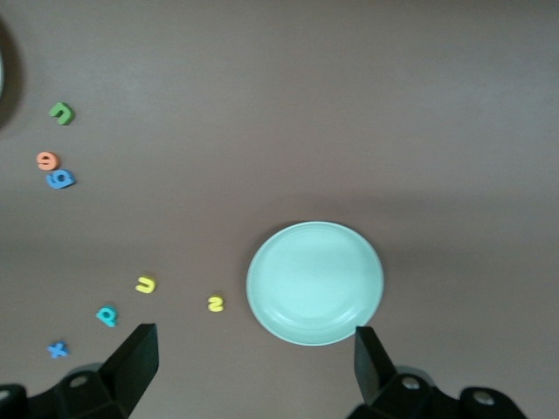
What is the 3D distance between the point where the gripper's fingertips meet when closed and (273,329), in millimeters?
372

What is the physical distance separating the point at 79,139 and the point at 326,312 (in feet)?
1.45

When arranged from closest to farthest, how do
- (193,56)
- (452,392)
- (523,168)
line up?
(193,56) < (523,168) < (452,392)

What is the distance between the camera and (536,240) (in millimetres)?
501

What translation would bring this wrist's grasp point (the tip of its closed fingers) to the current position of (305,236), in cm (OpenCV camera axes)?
(4.5, -2.3, 33.3)

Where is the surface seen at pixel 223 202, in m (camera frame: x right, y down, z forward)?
(-0.085, -0.011, 0.492)

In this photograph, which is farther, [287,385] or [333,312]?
[287,385]

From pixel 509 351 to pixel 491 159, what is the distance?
31.7 centimetres

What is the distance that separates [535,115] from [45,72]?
0.67 meters

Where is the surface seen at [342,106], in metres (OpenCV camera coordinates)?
(0.083, -0.142, 0.461)

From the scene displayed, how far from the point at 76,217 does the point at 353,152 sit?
1.364ft

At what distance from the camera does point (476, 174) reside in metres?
0.48

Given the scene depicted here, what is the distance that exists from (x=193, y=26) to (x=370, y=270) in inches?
16.40

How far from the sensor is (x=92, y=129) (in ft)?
1.54

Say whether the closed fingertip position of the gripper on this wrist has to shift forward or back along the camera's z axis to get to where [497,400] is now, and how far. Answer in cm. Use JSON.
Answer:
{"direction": "back", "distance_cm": 7.0}

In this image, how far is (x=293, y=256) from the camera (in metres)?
0.51

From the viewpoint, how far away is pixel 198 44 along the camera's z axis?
44.4cm

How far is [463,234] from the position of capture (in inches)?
19.70

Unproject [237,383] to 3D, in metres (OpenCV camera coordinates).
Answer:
(-0.074, 0.289, 0.561)

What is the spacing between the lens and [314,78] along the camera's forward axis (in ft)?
1.49

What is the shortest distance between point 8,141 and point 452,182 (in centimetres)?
63.3

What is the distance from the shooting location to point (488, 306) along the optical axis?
526mm

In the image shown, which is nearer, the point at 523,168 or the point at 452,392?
the point at 523,168

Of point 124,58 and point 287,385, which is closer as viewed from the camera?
point 124,58

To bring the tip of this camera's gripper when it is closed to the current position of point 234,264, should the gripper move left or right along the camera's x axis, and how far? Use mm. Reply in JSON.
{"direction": "left", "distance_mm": 61}

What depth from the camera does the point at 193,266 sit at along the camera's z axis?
0.52m

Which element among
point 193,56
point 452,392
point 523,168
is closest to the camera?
point 193,56
